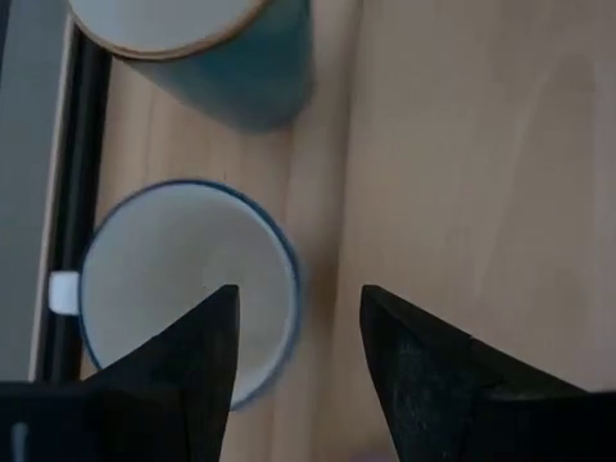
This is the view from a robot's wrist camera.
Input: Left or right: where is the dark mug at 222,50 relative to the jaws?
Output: Left
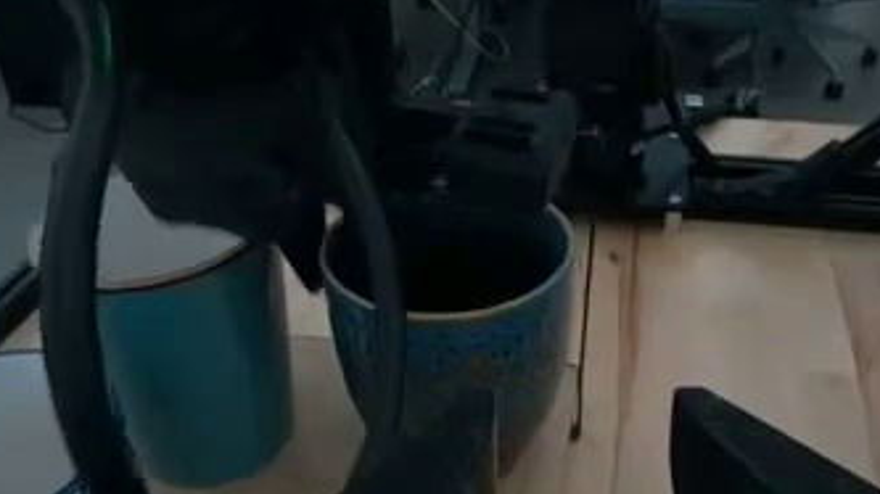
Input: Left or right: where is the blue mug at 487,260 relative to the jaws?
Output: Left
